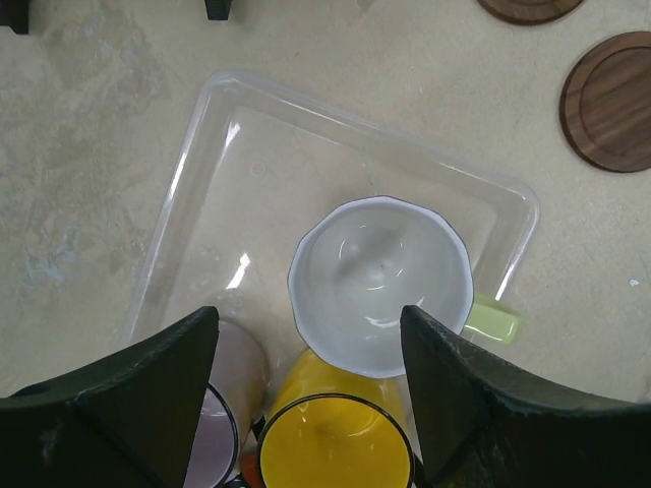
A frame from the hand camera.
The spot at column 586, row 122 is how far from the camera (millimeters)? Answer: 264 mm
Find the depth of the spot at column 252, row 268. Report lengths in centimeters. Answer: 29.7 cm
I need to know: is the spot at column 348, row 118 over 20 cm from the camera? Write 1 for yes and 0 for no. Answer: 1
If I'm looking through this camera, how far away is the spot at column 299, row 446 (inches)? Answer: 9.4 in
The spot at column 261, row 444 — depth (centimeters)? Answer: 21.9 cm
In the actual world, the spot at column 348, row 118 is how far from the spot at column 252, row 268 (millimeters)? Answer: 130 mm
